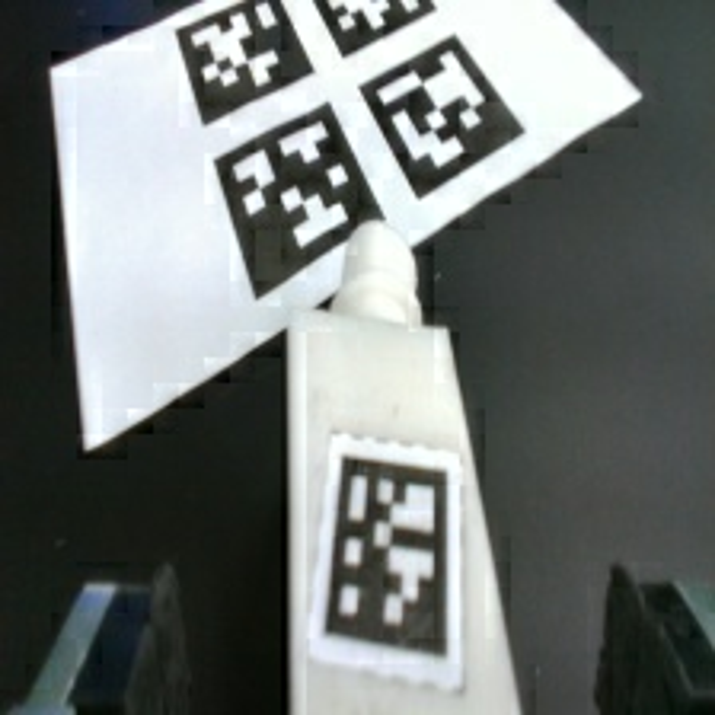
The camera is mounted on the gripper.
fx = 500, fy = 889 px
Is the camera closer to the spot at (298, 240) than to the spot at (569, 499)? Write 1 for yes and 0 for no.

0

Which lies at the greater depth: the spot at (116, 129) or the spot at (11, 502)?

the spot at (116, 129)

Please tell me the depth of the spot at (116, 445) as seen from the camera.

roughly 5.5 inches

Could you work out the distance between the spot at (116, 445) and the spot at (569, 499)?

roughly 4.8 inches

